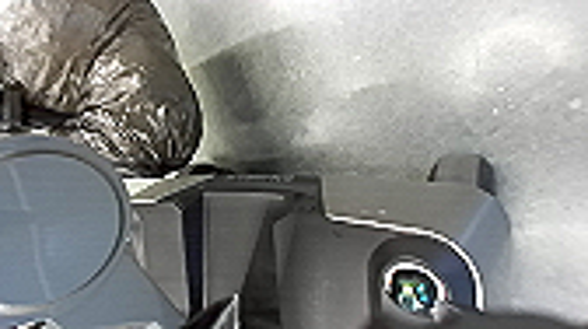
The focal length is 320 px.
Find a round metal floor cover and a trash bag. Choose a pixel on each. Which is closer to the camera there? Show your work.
Round metal floor cover: at (64, 204), depth: about 24.7 cm
Trash bag: at (89, 50), depth: about 48.0 cm
Depths: 24.7 < 48.0
Closer to the camera: round metal floor cover
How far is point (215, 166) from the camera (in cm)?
80.7
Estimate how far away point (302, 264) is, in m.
0.382
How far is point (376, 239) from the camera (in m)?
0.322
